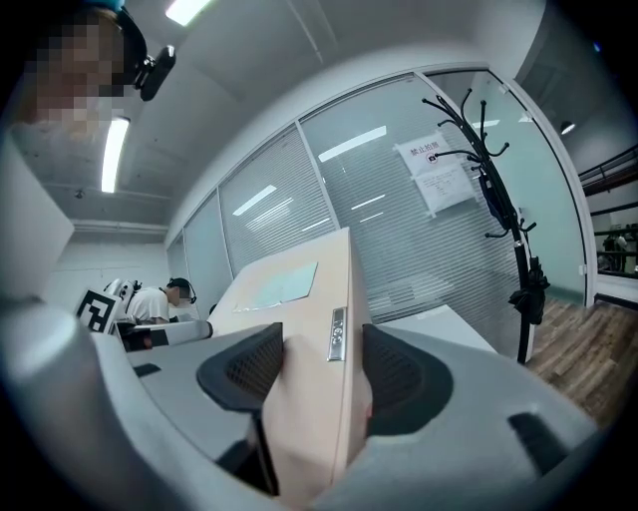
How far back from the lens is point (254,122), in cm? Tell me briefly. 122.9 centimeters from the camera.
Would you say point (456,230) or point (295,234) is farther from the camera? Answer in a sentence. The more distant is point (295,234).
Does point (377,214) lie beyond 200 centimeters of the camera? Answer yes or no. no
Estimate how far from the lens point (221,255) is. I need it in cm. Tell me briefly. Around 134.9 centimeters.
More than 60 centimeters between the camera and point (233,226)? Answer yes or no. yes
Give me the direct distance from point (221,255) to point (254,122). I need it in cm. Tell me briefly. Straight line: 145.9 centimeters.
